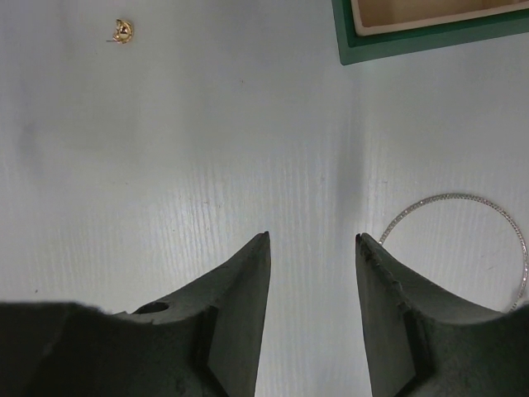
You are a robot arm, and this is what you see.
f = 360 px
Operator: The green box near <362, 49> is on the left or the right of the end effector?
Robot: right
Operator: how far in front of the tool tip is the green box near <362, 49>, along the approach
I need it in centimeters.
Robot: 7.3 centimeters
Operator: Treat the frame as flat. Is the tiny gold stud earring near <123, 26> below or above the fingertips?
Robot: above
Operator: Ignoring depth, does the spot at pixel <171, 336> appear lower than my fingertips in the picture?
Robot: yes
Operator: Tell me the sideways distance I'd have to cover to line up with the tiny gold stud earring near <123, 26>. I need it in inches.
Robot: left: 4.3 inches
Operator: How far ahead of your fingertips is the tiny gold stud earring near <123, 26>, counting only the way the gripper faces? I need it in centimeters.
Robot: 12.4 centimeters
